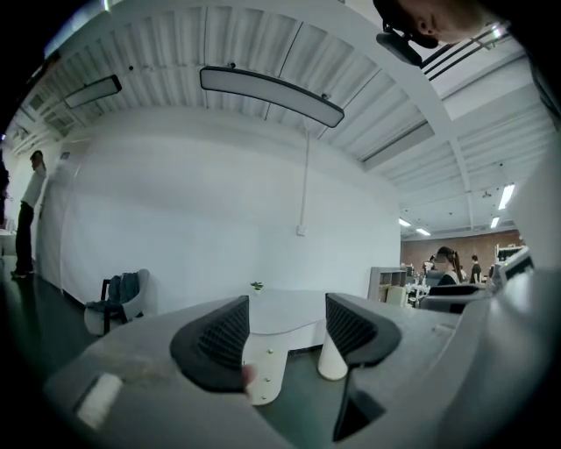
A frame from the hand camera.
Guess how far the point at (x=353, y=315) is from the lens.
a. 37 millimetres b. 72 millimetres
b
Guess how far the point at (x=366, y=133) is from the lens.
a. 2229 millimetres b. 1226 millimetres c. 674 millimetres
b
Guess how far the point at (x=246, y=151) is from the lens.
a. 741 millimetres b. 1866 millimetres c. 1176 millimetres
c
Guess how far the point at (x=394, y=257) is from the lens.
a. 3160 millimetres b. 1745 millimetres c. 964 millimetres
b
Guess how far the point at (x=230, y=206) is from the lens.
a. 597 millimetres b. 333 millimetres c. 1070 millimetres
c
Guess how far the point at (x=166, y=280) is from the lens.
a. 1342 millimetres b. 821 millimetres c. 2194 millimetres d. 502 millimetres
b
